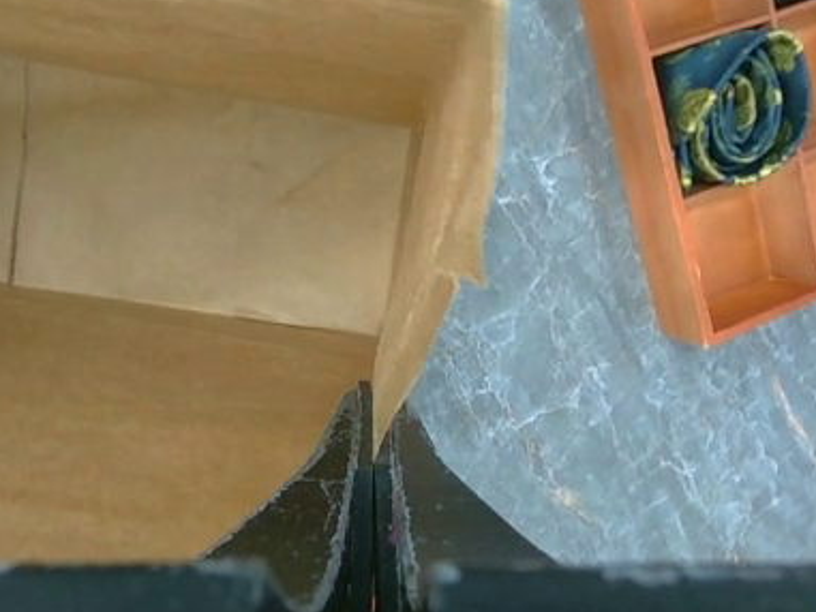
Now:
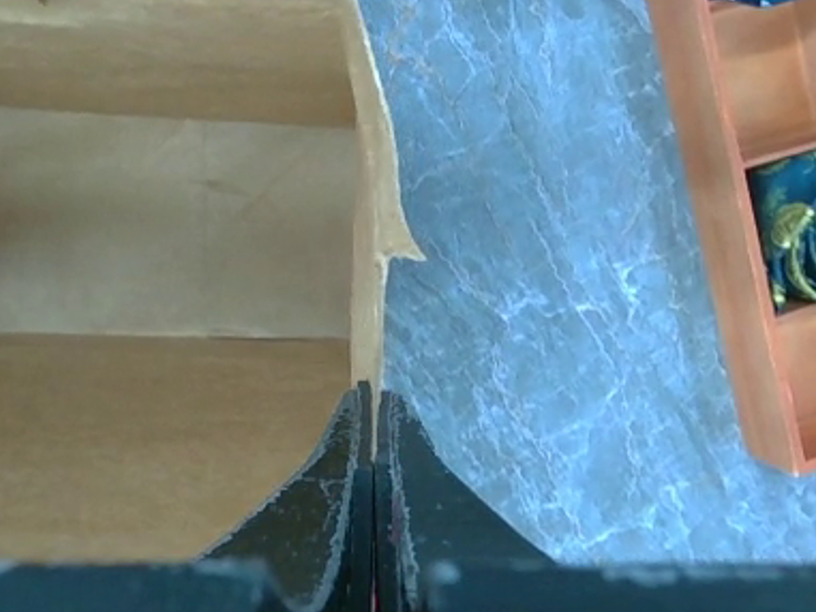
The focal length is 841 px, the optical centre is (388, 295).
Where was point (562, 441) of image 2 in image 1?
[490, 330]
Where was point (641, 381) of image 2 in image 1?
[562, 269]
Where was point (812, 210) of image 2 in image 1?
[715, 95]
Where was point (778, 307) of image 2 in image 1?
[686, 189]
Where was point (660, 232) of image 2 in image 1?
[575, 125]
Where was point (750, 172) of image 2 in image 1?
[657, 60]
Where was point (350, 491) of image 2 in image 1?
on the gripper
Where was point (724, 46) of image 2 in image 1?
out of view
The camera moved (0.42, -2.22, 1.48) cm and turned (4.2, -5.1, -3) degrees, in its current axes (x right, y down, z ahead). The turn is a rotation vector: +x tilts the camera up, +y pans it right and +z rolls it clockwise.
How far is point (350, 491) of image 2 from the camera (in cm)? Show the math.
In image 1: it moves with the camera, so can't triangulate
Depth by eye ≈ 9.8 cm
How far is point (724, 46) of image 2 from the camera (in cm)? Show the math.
In image 1: out of view, so can't triangulate
Depth by eye ≈ 47.1 cm
